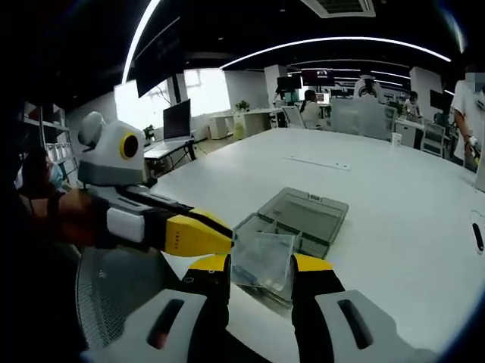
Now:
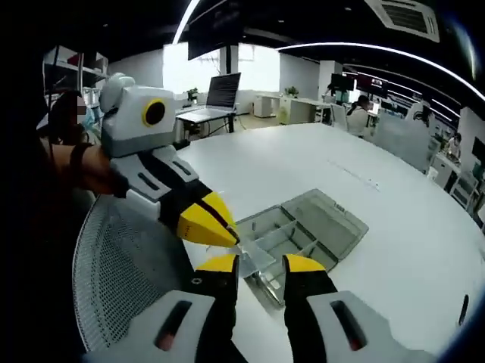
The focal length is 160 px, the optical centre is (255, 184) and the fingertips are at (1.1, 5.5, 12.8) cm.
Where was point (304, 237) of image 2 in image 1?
[288, 234]
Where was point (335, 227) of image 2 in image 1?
[315, 215]
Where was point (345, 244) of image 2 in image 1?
[331, 227]
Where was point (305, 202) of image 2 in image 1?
[279, 202]
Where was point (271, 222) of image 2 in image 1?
[253, 230]
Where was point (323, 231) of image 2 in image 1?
[305, 222]
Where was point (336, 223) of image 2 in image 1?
[315, 212]
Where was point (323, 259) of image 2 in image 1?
[314, 248]
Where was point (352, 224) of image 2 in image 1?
[330, 207]
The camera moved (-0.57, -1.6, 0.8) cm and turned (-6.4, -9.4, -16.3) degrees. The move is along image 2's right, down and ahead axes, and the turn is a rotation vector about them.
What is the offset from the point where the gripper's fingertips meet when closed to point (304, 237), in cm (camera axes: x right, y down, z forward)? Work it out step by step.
Same point in image 1: (288, 234)
Lens distortion: small
With the camera's turn undone = (288, 234) rotated by (6.4, 9.4, 16.3) degrees = (301, 228)
Parallax in y = 228 - 237 = -9 px, too small to triangulate
Depth: about 27.1 cm
Right of the camera: about 8.9 cm
Down from the camera: about 9.7 cm
From the fingertips = (right, down, depth) - fingertips = (8.9, 9.7, 27.1) - (1.1, 5.5, 12.8) = (7.8, 4.2, 14.3) cm
Is that point where the fingertips would close? no
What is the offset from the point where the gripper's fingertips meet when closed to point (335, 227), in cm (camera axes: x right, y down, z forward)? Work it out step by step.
Same point in image 1: (315, 215)
Lens distortion: too large to triangulate
Depth: about 30.7 cm
Right of the camera: about 17.3 cm
Down from the camera: about 9.2 cm
From the fingertips = (right, down, depth) - fingertips = (17.3, 9.2, 30.7) - (1.1, 5.5, 12.8) = (16.2, 3.7, 17.9) cm
Is that point where the fingertips would close? no
